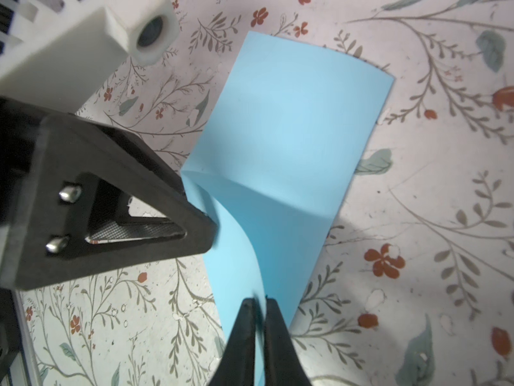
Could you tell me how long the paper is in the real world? About 173 mm, I think.
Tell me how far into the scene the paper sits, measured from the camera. Maybe 145 mm.
